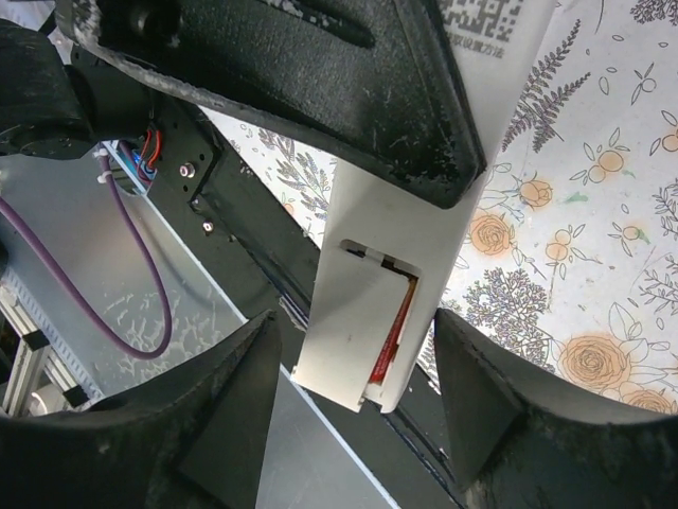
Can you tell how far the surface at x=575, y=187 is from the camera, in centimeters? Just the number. 26.4
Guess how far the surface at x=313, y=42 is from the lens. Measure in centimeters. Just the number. 8.8
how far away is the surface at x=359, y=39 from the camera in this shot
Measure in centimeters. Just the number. 8.5
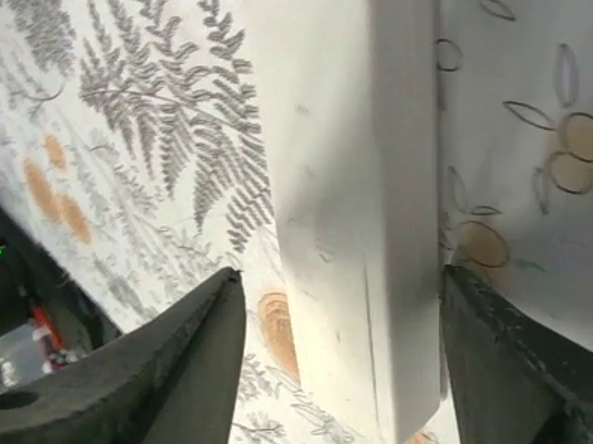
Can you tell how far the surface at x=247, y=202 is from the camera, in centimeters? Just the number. 20.6
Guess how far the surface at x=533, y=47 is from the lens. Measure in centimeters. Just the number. 10.9
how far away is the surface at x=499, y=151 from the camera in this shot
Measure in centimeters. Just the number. 12.4
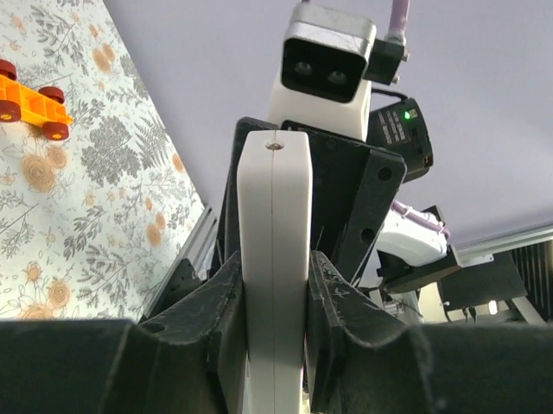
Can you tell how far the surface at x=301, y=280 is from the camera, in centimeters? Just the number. 10.5
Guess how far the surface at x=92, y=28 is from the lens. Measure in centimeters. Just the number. 63.1
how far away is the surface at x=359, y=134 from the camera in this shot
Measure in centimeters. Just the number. 21.1
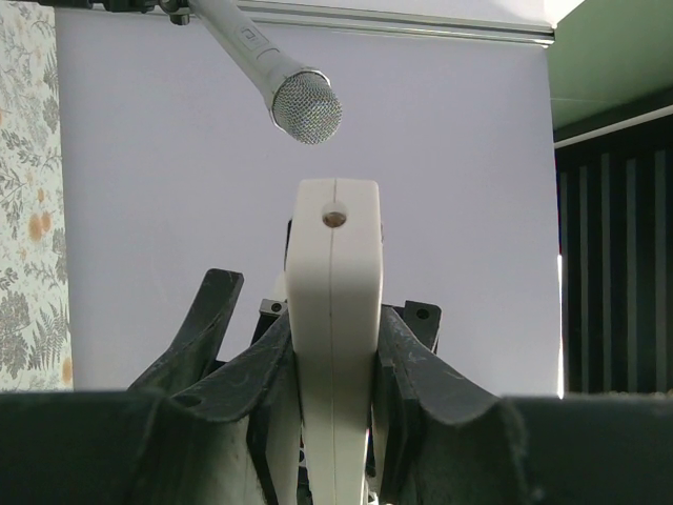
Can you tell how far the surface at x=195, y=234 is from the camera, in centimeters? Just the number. 81.2
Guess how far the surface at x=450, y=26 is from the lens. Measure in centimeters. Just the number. 87.9
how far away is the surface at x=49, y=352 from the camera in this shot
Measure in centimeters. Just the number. 65.8
